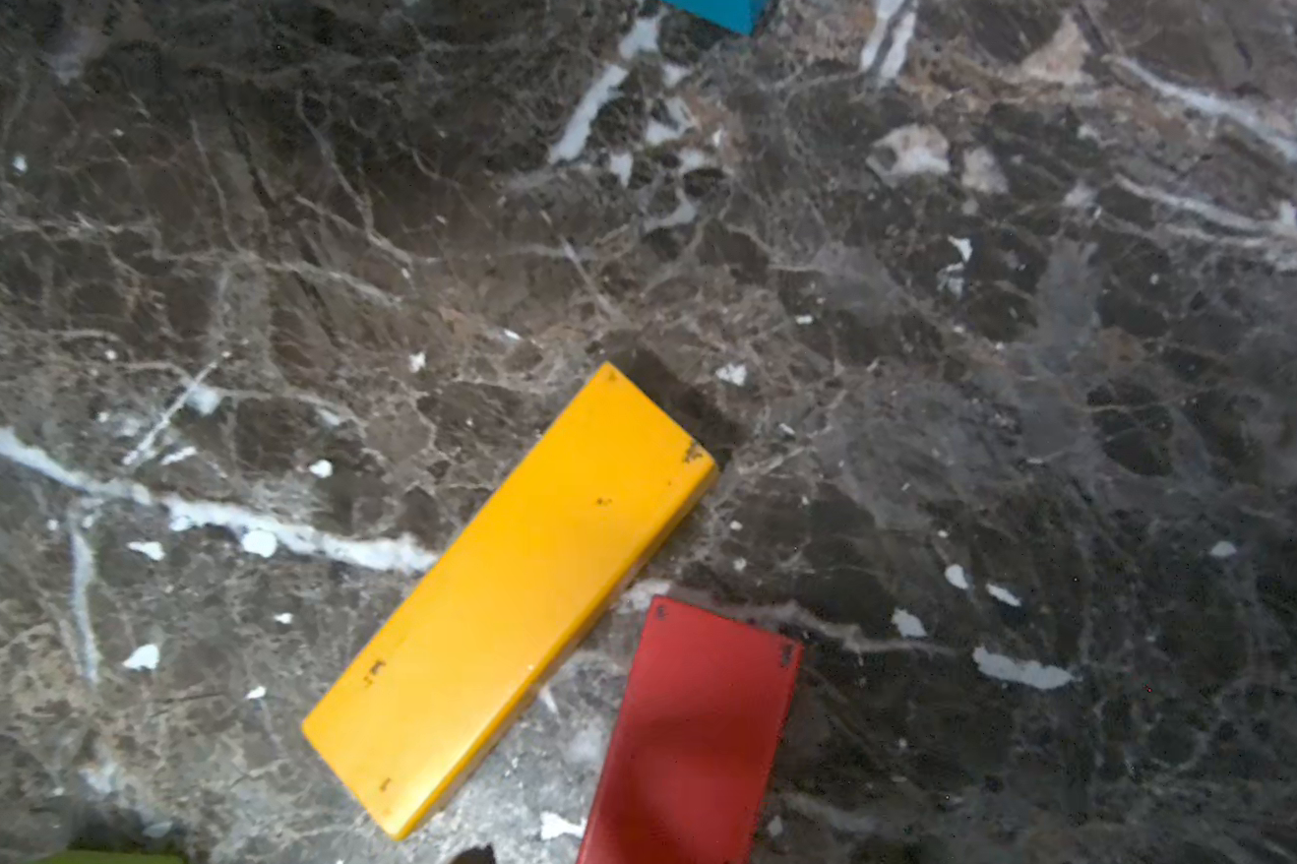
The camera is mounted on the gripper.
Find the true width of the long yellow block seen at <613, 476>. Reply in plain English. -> To fit around the long yellow block seen at <613, 476>, the fingers should spread 2.9 centimetres.
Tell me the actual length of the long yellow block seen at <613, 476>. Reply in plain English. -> The longest visible dimension of the long yellow block seen at <613, 476> is 8.9 centimetres.
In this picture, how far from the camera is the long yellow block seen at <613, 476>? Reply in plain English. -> The photo places the long yellow block seen at <613, 476> at a depth of 12.6 centimetres.
